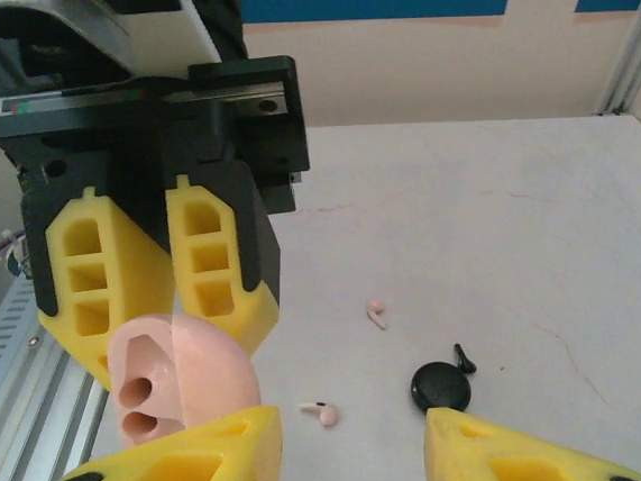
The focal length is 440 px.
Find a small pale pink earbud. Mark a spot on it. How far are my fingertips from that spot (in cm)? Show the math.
Where the fingertips would meet: at (353, 427), depth ≈ 9.4 cm
Small pale pink earbud: at (328, 413), depth ≈ 35.6 cm
Ahead = object depth - fingertip depth = 35.6 - 9.4 = 26.2 cm
Right of the fingertips ≈ -1.6 cm
Down from the fingertips ≈ 8.2 cm
Distance = √(ahead² + right² + down²) = √(26.2² + (-1.6)² + 8.2²) = 27.5 cm
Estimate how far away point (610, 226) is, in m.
0.52
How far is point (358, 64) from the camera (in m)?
0.68
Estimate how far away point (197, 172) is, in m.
0.13
